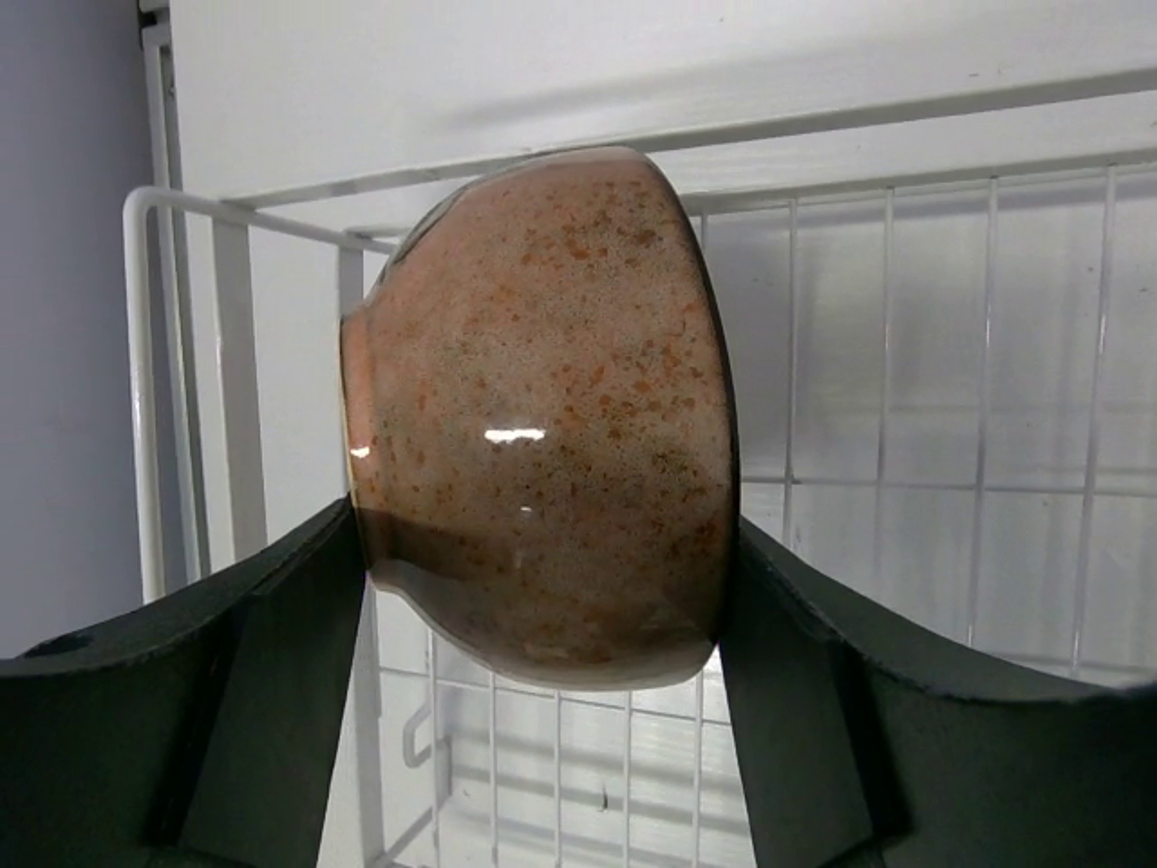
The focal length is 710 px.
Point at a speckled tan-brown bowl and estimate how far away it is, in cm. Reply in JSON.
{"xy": [536, 380], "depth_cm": 11.6}
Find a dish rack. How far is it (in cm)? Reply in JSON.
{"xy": [942, 344], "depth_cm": 24.1}
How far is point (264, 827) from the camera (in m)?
0.095
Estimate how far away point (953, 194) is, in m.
0.235
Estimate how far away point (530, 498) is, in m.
0.117
